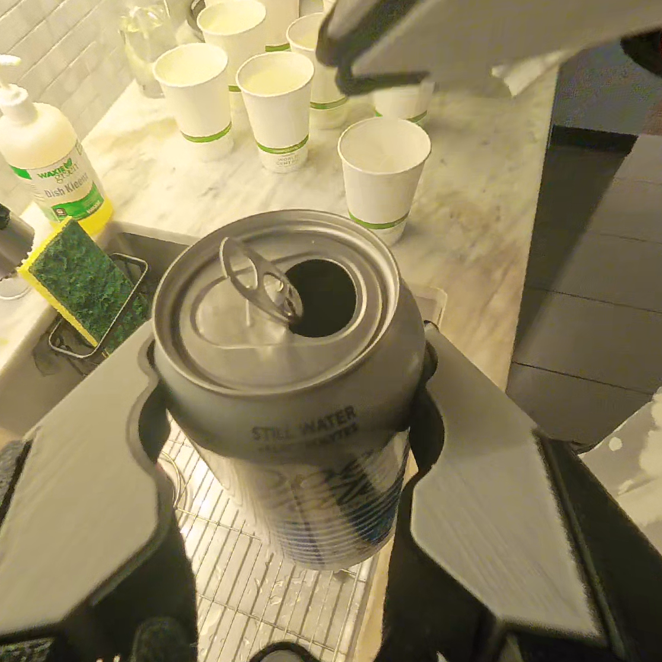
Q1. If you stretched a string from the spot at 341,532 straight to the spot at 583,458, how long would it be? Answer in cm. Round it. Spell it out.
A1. twenty-six centimetres

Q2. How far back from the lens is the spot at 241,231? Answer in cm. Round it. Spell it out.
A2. twelve centimetres

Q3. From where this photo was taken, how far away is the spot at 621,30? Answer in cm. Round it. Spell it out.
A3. nine centimetres

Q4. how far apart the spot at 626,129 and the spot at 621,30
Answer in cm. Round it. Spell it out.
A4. two hundred twenty-one centimetres

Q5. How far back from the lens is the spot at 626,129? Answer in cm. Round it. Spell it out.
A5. one hundred ninety-three centimetres

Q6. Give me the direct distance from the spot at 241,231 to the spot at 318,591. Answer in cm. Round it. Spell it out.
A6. fifty centimetres

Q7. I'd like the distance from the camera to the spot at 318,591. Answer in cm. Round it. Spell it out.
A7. fifty-one centimetres

